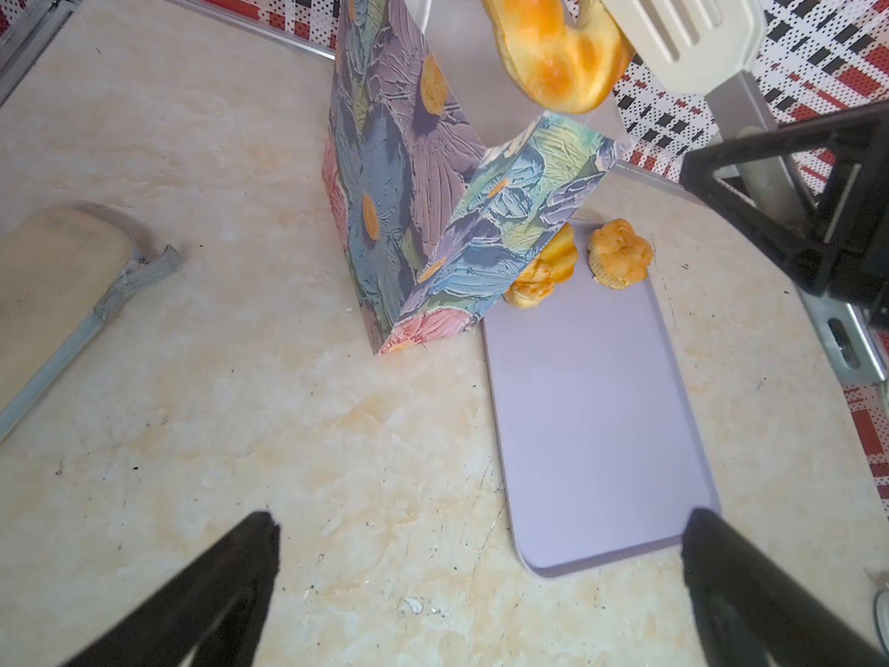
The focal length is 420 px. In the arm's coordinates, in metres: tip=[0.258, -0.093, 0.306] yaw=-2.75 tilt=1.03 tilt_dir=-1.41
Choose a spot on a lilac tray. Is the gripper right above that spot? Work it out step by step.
Lilac tray: pixel (605, 465)
Where the gripper would land: (344, 551)
Offset right in the picture ≈ 0.261 m
Offset up in the picture ≈ 0.074 m
Picture right, in the arm's axes = (cos(yaw), sin(yaw)) = (cos(-2.75), sin(-2.75)) = (-0.924, -0.382)
Picture up, in the arm's axes = (-sin(yaw), cos(yaw)) = (0.382, -0.924)
Move = offset right × picture right + offset up × picture up = 0.261 × (-0.924, -0.382) + 0.074 × (0.382, -0.924) = (-0.213, -0.168) m
Target = tip + move = (0.258, -0.093) + (-0.213, -0.168) = (0.045, -0.261) m
Length of the move = √((-0.213)² + (-0.168)²) = 0.271 m
Lined up (within 0.02 m)? 0.271 ≥ 0.02, so no
